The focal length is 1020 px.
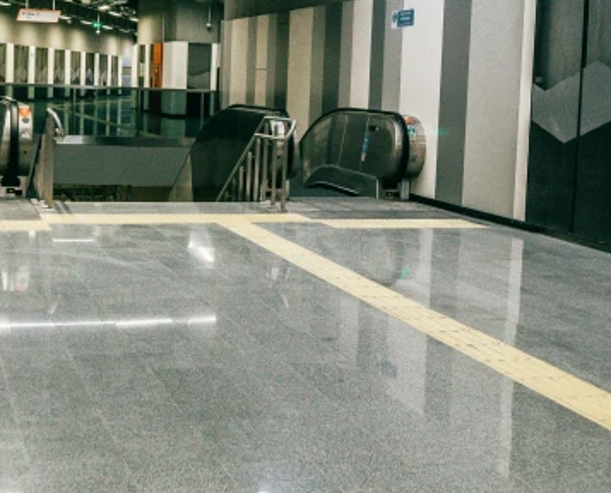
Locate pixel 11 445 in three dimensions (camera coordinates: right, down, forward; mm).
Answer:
(-945, 638, 3303)

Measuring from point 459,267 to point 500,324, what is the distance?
159 cm

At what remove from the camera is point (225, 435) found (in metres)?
3.49

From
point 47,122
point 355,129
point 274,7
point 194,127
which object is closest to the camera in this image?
point 47,122

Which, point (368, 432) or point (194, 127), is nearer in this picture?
point (368, 432)

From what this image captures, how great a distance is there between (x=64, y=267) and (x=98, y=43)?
4238cm

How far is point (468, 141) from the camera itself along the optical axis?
9.56 meters

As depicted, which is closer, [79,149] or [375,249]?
[375,249]

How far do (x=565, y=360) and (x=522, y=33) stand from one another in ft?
15.3

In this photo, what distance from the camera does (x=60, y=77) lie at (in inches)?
1719

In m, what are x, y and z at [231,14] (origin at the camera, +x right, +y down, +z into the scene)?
(-1.21, -3.83, 16.63)

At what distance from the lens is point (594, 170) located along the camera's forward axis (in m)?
7.86

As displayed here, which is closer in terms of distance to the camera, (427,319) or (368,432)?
(368,432)

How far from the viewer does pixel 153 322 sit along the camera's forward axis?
16.4ft

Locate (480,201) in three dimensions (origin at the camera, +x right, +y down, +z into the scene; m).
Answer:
(1.60, -0.42, 9.45)

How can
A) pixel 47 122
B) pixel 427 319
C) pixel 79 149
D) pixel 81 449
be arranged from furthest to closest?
pixel 79 149 > pixel 47 122 > pixel 427 319 > pixel 81 449

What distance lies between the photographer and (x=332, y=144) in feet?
38.7

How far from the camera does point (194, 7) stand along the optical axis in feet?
93.8

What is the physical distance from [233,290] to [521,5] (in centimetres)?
430

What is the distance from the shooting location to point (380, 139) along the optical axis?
34.9ft

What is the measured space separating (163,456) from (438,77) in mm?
7279

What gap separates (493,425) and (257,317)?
5.72 ft

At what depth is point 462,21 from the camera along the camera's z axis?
31.2ft
